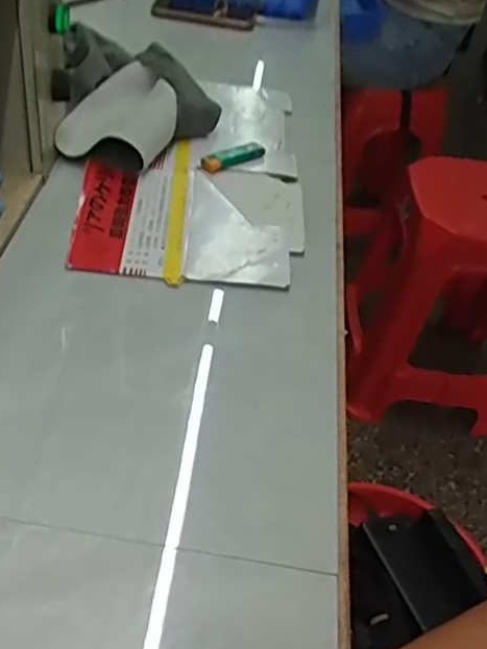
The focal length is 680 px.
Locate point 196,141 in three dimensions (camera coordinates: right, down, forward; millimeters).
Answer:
(-54, -204, 787)

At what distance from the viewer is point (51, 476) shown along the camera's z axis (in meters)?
0.448

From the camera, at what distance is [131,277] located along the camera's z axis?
1.994 feet

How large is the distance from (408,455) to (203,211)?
3.021 ft

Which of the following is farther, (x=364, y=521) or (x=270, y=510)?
(x=364, y=521)

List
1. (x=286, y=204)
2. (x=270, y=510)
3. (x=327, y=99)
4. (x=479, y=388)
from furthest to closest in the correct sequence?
(x=479, y=388) > (x=327, y=99) > (x=286, y=204) > (x=270, y=510)

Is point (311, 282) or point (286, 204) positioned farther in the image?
point (286, 204)

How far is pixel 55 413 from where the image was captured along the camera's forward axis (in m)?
0.489

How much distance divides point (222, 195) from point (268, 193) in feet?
0.166

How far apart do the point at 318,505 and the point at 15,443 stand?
217 mm

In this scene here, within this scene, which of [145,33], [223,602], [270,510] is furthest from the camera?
[145,33]

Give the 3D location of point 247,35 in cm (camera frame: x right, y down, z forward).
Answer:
(0.4, -43.3, 108.2)

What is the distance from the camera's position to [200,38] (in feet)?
3.657

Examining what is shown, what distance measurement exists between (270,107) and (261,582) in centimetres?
64.6

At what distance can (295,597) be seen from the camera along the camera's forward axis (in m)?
0.412

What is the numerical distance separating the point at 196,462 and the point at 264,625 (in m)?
0.112

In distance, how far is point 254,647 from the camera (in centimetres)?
38.5

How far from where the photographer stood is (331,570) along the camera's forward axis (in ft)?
1.400

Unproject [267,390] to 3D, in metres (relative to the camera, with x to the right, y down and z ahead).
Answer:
(0.018, 0.051, 0.520)

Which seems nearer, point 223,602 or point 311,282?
point 223,602

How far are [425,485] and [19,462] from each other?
3.672 ft

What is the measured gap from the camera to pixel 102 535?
418 millimetres

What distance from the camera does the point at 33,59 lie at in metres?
0.627
